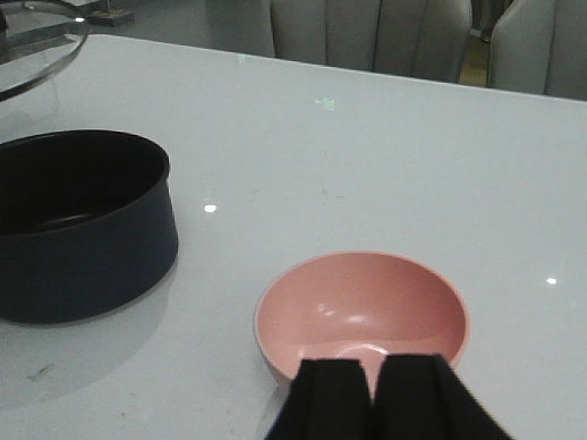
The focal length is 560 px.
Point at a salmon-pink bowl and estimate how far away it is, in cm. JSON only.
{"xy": [354, 305], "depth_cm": 40.7}
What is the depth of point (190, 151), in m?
0.67
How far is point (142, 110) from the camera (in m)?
0.77
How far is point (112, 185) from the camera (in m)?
0.53
